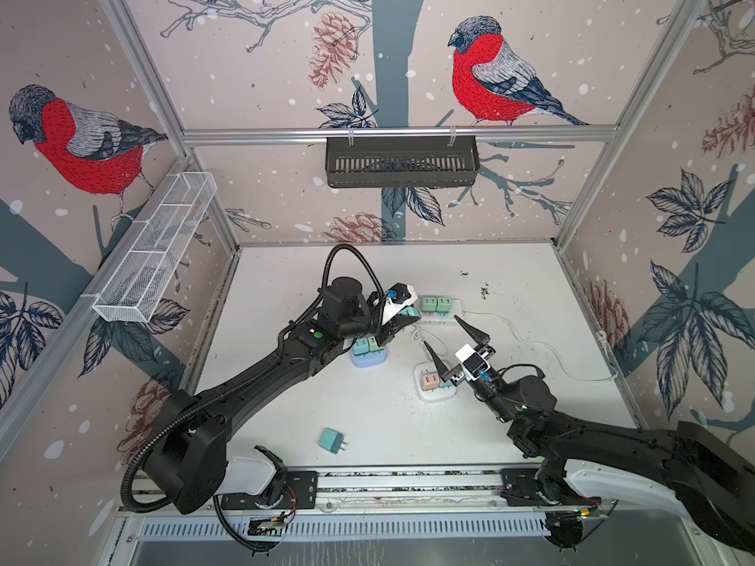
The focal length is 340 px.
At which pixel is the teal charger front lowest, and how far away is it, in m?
(333, 441), 0.794 m
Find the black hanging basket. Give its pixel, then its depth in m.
(382, 161), 1.071 m
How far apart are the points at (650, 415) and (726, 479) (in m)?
0.481
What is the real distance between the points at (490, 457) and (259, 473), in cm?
51.0
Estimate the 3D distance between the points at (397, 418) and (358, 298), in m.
0.406
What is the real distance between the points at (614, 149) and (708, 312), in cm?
50.8
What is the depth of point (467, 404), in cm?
87.3
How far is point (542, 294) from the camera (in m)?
1.082
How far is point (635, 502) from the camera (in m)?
0.539
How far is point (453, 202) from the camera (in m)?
1.163
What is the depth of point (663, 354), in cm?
81.2
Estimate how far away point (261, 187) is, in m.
1.098
